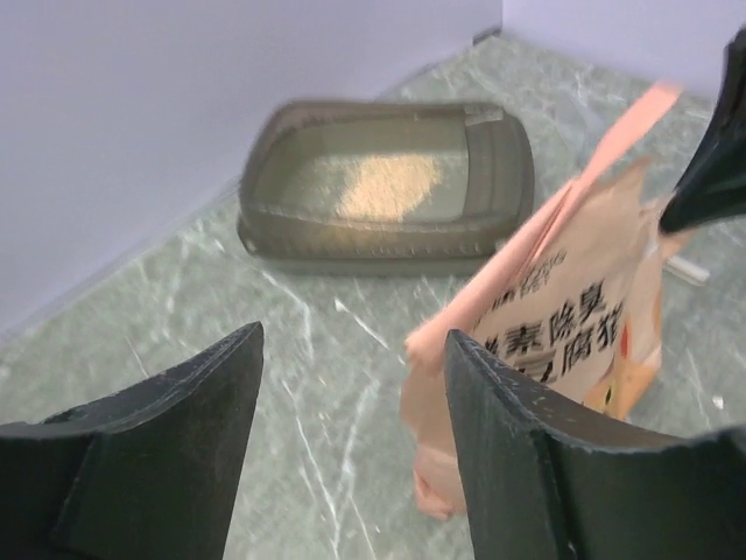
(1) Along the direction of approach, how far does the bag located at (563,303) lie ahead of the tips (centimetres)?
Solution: About 6.5 cm, forward only.
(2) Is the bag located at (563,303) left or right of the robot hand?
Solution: Going by the photo, right.
